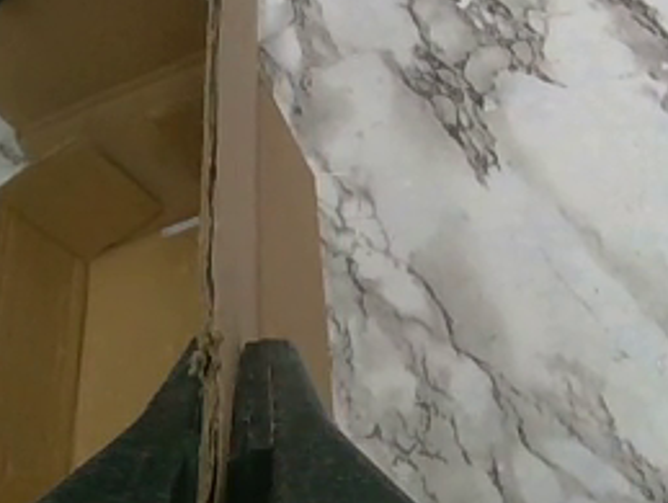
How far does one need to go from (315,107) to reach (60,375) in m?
0.152

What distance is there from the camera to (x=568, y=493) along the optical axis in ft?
1.068

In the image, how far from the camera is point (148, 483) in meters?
0.090

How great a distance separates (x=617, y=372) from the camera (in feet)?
1.134

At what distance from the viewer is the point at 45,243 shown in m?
0.331

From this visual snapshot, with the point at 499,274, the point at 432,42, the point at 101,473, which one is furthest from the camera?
the point at 432,42

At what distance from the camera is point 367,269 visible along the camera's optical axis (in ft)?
1.196

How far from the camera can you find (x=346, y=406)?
339 millimetres

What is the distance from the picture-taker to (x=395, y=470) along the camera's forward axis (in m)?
0.329

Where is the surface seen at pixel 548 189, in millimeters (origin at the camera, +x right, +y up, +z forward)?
(79, 23, 382)

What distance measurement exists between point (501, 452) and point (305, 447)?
0.243 metres

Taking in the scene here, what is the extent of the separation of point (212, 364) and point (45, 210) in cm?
22.0

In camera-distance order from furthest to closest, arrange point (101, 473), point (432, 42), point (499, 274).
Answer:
1. point (432, 42)
2. point (499, 274)
3. point (101, 473)

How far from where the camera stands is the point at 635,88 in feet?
1.331

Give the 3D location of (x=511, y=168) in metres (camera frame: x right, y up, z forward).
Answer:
(0.067, 0.031, 0.386)

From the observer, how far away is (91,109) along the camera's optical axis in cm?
32.5

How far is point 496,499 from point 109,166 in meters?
0.165

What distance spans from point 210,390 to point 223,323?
1.4cm

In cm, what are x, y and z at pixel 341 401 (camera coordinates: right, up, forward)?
(0.2, -5.0, 34.0)

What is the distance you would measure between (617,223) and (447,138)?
0.071 m

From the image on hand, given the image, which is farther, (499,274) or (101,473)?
(499,274)

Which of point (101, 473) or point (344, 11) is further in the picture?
point (344, 11)
